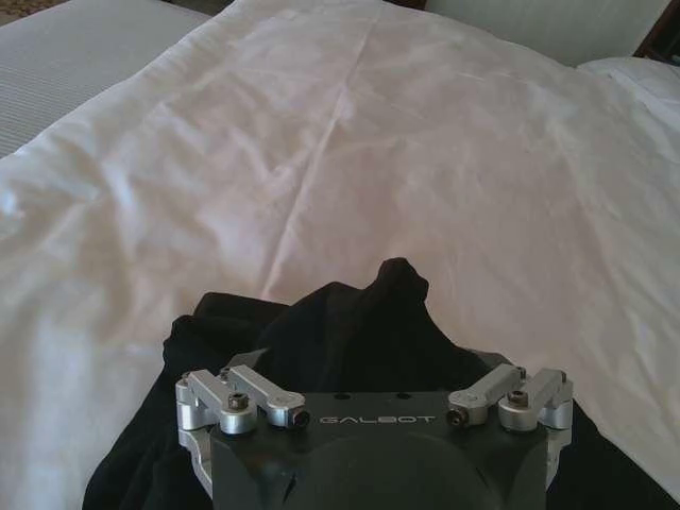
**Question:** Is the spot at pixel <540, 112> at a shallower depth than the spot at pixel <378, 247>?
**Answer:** No

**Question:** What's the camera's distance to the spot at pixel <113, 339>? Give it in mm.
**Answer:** 284 millimetres

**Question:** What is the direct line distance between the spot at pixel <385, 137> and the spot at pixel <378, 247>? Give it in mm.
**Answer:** 234 millimetres

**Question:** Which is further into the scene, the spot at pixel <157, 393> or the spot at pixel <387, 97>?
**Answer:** The spot at pixel <387, 97>

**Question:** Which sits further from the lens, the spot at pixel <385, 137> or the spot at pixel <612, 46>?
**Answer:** The spot at pixel <612, 46>

